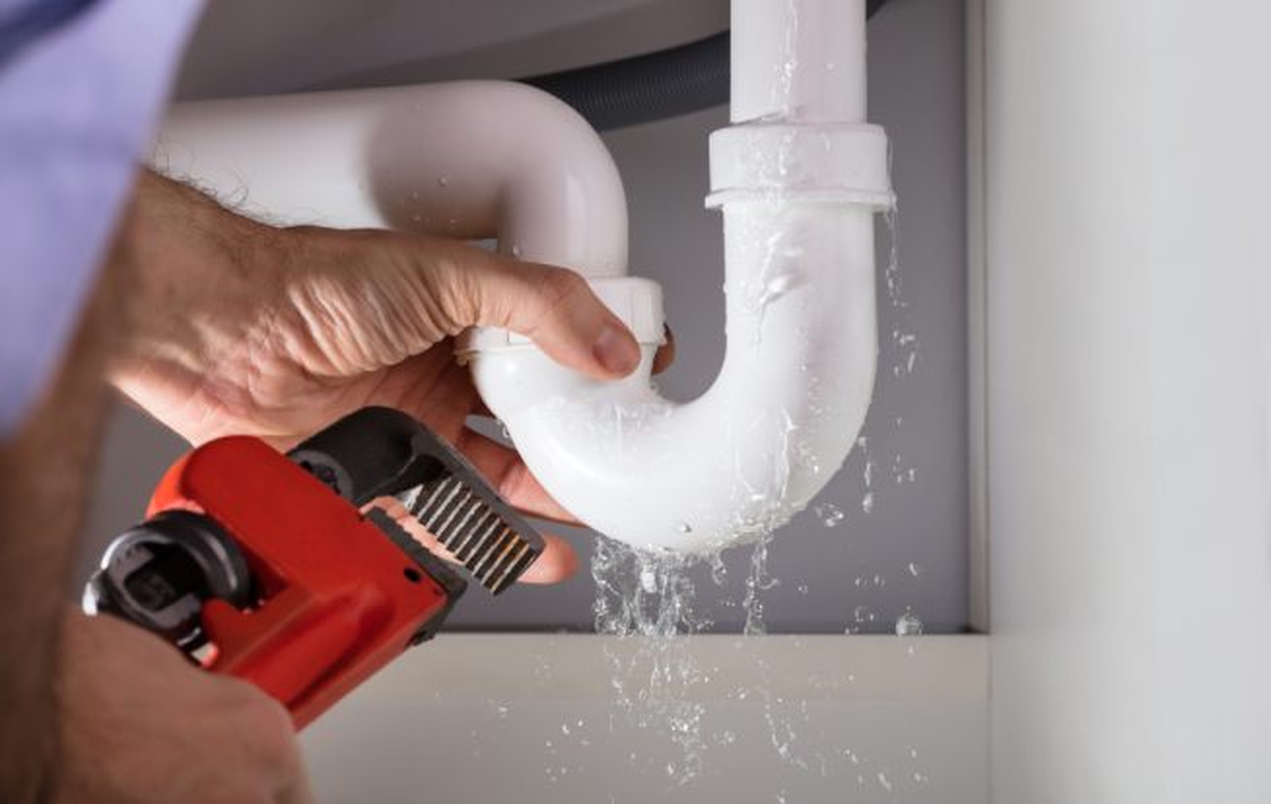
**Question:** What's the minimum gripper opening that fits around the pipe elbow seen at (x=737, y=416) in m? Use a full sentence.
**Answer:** The pipe elbow seen at (x=737, y=416) is approximately 0.107 meters in width.

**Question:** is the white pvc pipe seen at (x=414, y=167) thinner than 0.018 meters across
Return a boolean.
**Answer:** false

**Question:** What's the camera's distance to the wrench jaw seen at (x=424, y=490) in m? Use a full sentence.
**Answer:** The range from the camera to the wrench jaw seen at (x=424, y=490) is 0.679 meters.

